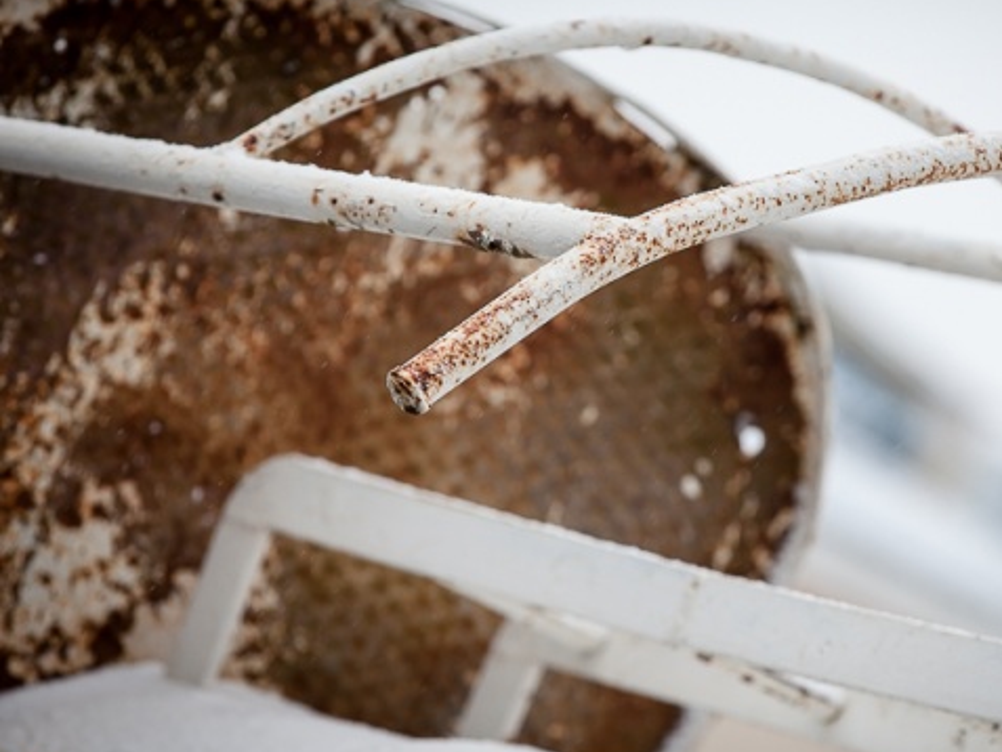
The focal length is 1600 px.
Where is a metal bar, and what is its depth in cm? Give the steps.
Position in the image: (219, 597)
Edge pixels: (188, 681), (242, 492)
Apparent span = √((242 - 188)² + (681 - 492)²) = 197 px
Actual span ≈ 9.3 cm
Distance = focal length · actual span / apparent span = 1600 · 9.3 / 197 = 75.5 cm
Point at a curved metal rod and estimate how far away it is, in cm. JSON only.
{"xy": [881, 95], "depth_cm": 70.1}
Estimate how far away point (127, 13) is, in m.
0.752
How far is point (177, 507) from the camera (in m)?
0.812
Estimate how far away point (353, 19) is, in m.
0.807
